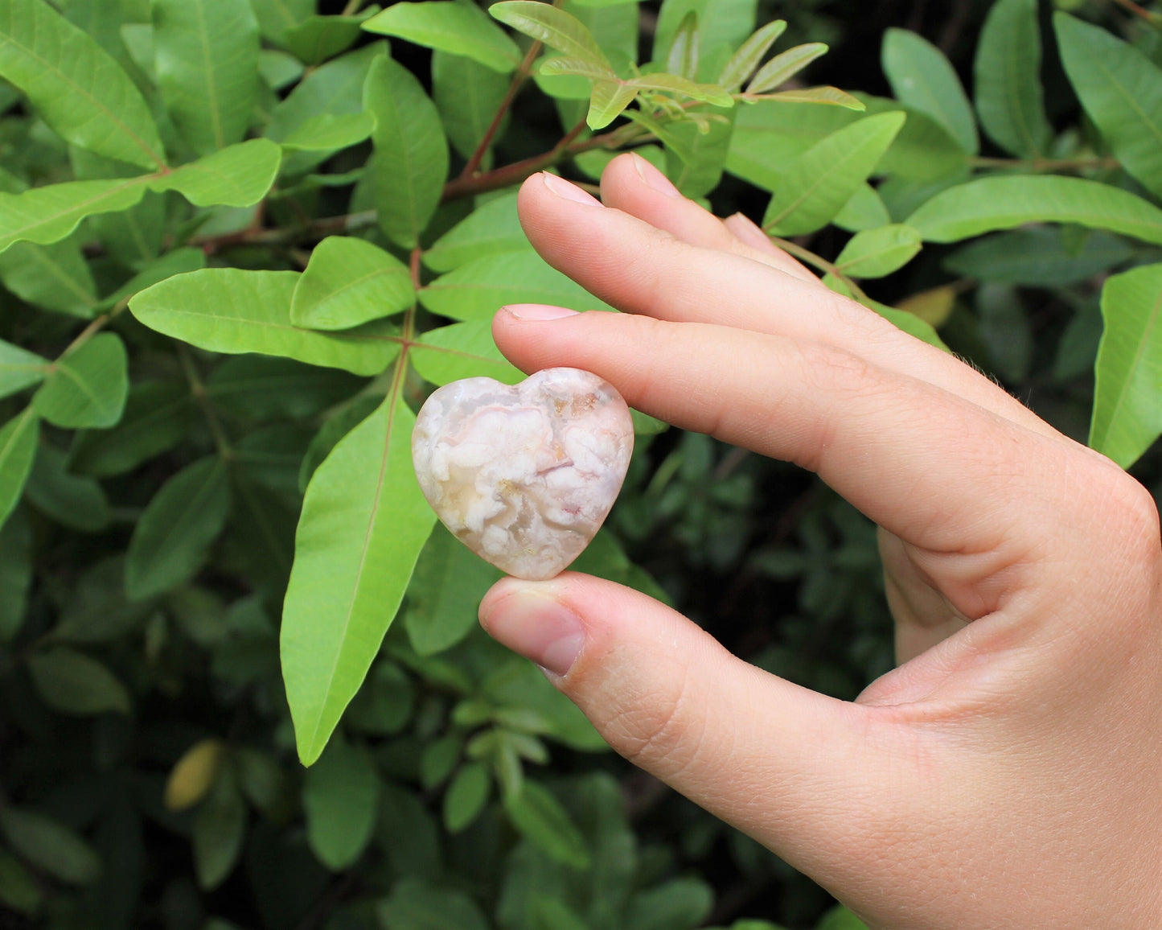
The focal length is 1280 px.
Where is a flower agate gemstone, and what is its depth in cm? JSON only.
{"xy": [523, 464], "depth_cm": 17.7}
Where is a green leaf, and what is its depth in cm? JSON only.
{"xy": [351, 565], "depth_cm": 17.3}
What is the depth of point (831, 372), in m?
0.175
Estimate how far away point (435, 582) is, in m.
0.216
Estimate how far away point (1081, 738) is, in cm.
17.4
